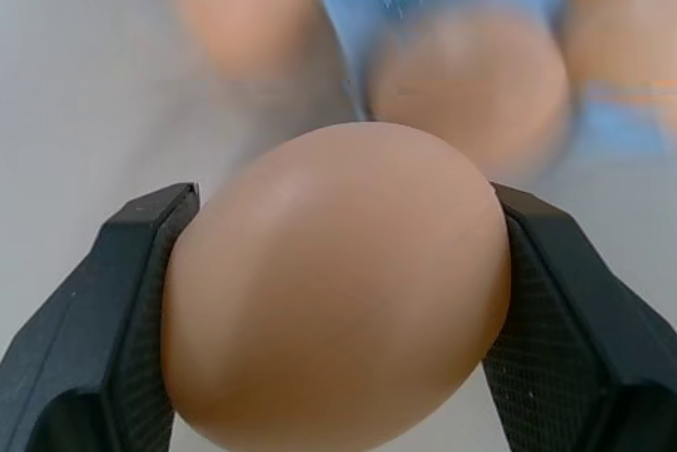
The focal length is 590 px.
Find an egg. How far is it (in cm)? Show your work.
Pixel: (337, 286)
Endpoints: (165, 292), (508, 292)
Size in pixels = 508 - 165 = 343 px
Actual size ~ 4.4 cm
Depth = focal length * actual size / size in pixels = 590 * 4.4 / 343 = 7.6 cm
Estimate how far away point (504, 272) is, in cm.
7.6
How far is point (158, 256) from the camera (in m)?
0.08
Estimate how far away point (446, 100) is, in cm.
12.4
